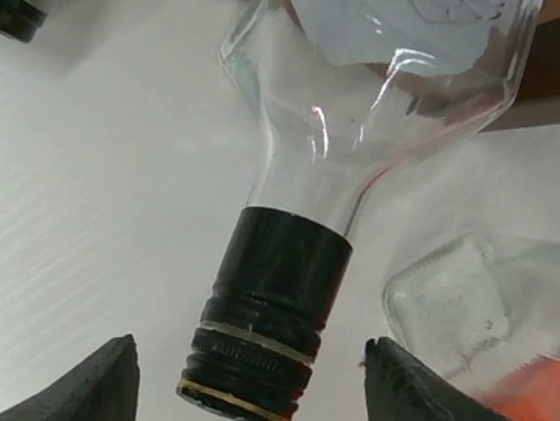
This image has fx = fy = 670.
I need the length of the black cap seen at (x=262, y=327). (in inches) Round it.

About 2 in, I think.

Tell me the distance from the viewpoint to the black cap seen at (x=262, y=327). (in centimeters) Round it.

Depth: 15 cm.

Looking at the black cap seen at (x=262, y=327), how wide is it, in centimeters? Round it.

Approximately 3 cm.

